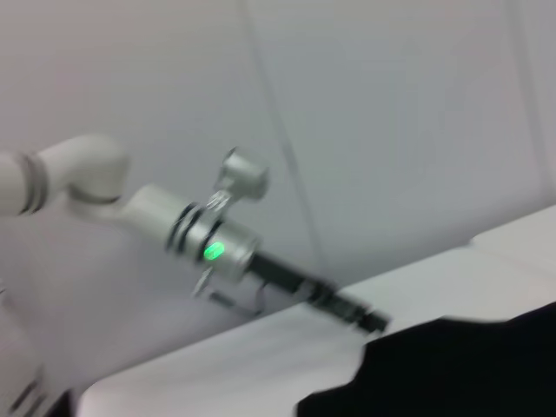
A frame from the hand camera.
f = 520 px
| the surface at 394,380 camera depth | 517 millimetres |
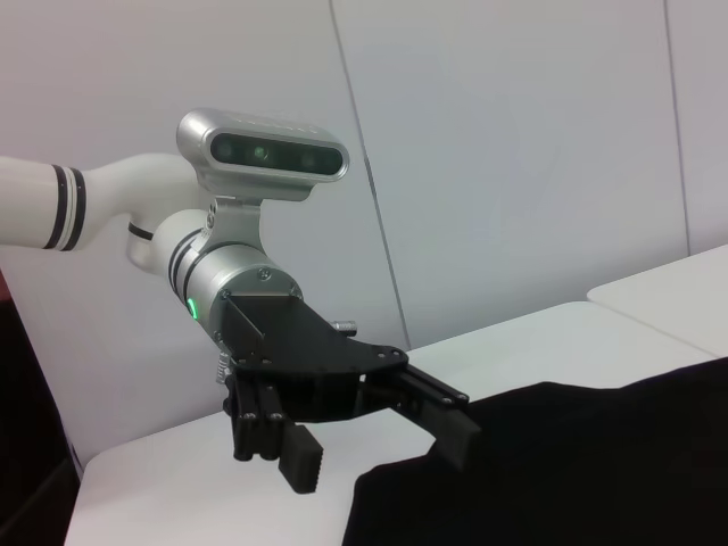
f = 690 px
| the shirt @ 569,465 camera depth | 513 millimetres |
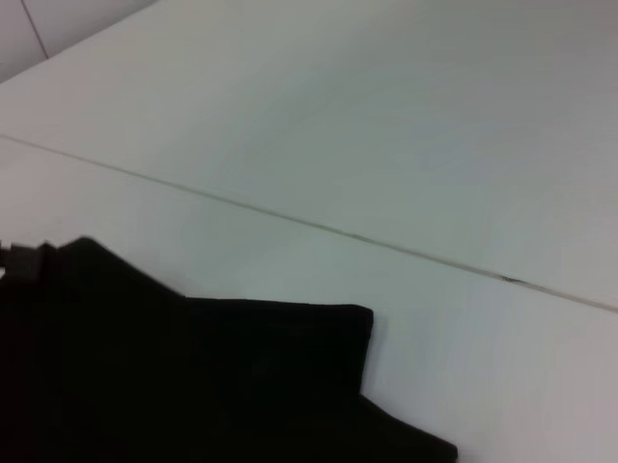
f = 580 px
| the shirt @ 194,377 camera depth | 329 millimetres |
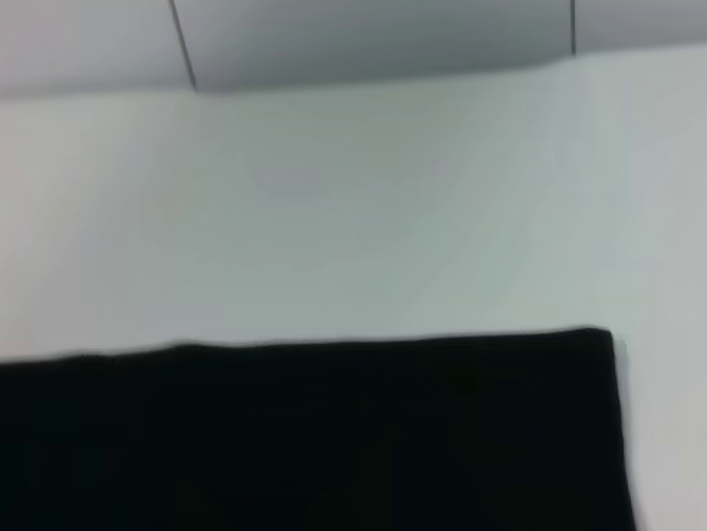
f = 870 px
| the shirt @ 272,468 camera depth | 421 millimetres |
